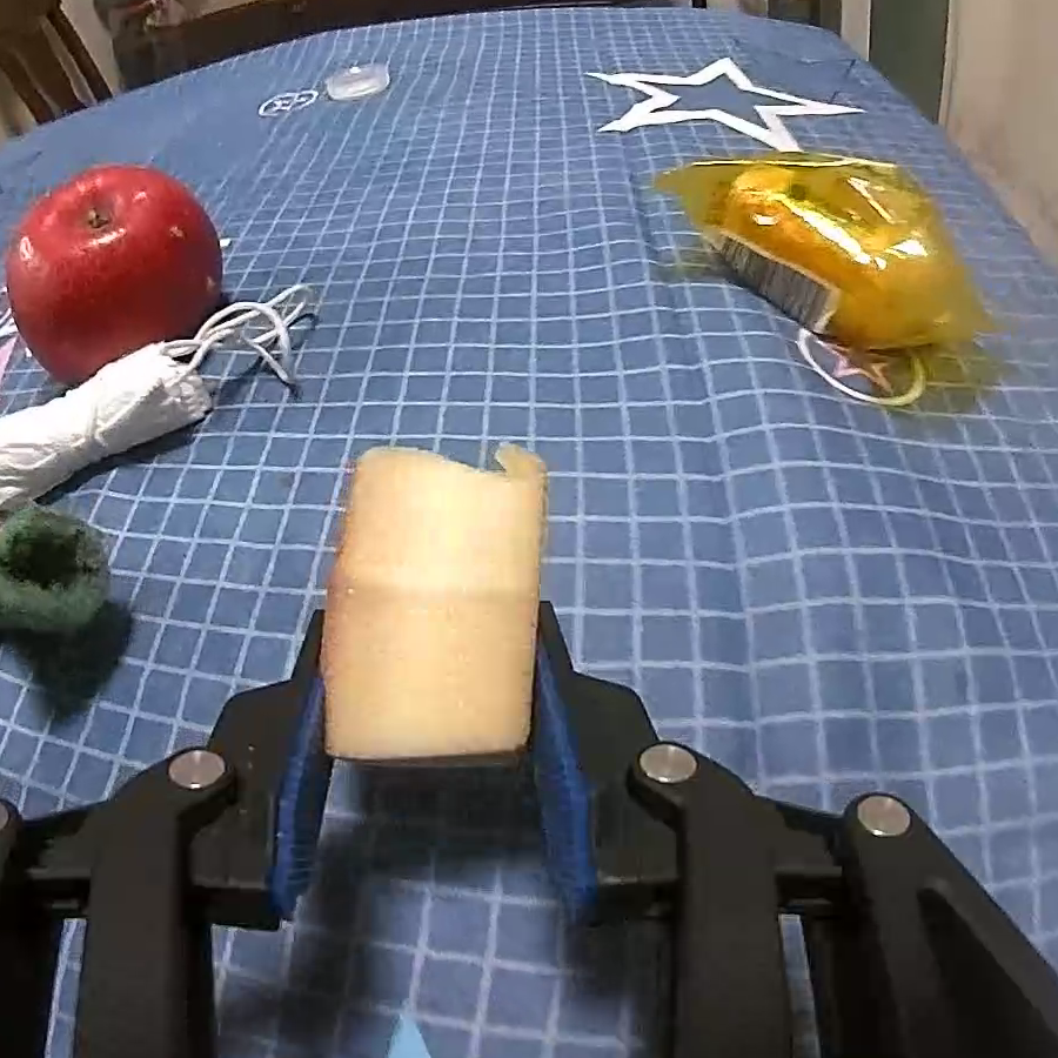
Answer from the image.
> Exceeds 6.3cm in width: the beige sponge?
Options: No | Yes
No
